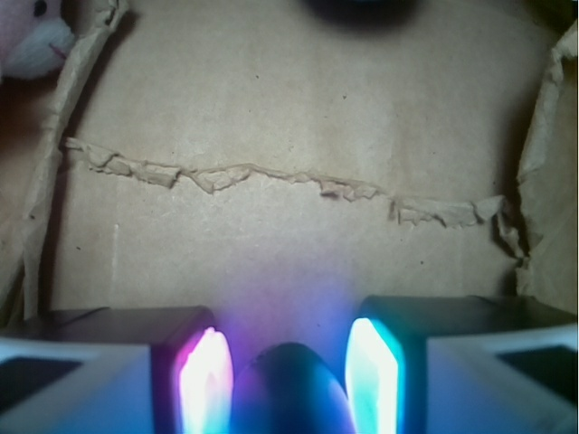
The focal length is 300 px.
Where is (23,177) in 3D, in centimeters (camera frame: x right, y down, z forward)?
(-5.8, -1.0, 6.4)

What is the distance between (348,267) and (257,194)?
2.7cm

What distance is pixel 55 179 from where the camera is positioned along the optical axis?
0.063 m

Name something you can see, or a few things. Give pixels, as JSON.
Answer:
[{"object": "plastic pickle", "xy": [289, 391]}]

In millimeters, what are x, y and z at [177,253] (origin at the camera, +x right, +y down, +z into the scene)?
(-21, 7, 66)

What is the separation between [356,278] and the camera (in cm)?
6.8

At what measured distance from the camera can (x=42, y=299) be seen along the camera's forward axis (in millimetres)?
62

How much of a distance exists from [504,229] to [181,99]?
0.083 metres

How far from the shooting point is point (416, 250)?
0.069 meters

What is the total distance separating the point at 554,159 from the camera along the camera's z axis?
7.1 cm

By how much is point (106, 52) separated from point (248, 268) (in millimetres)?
64

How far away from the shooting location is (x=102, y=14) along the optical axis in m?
0.068

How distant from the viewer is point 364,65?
7.5 cm

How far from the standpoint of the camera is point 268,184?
69 mm

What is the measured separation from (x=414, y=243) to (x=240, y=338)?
46 millimetres
